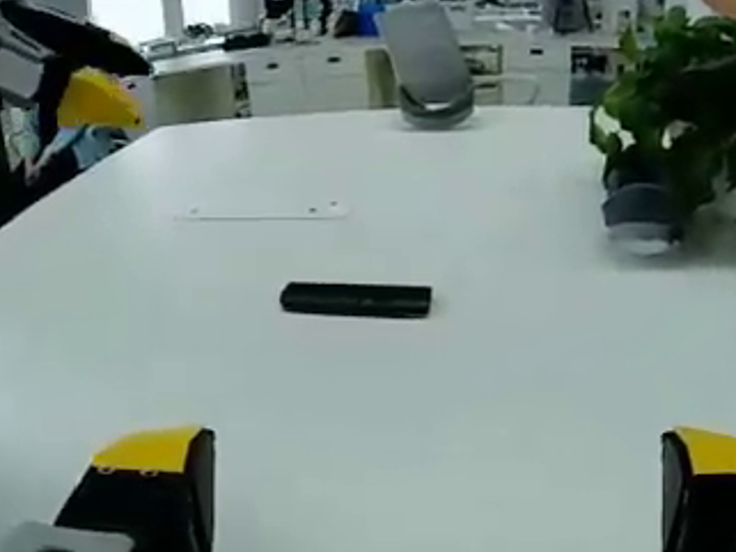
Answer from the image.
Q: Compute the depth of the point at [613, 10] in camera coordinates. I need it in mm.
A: 2603 millimeters
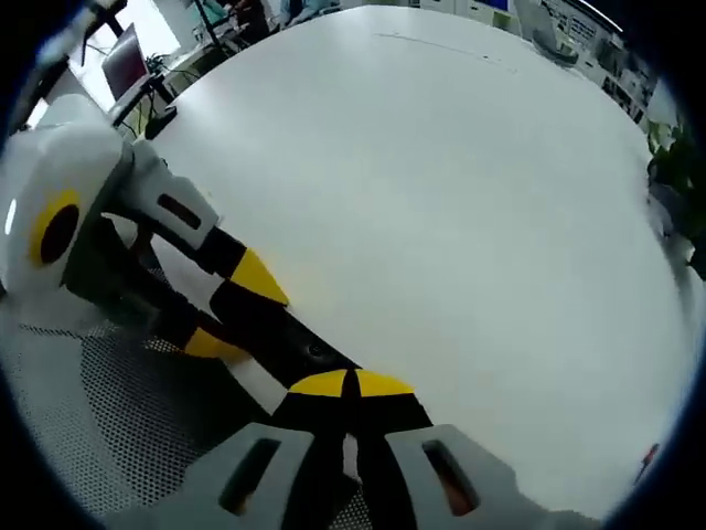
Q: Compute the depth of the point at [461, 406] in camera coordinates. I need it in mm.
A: 116 millimeters
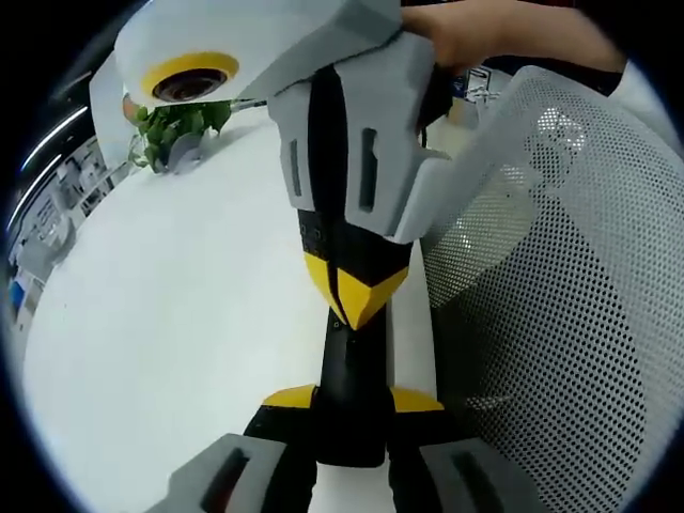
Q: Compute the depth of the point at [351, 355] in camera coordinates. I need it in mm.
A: 117 millimeters
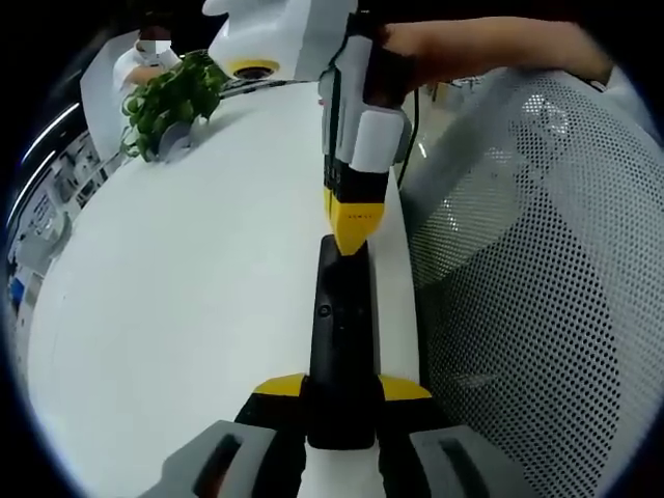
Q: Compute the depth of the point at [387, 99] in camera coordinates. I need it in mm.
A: 74 millimeters
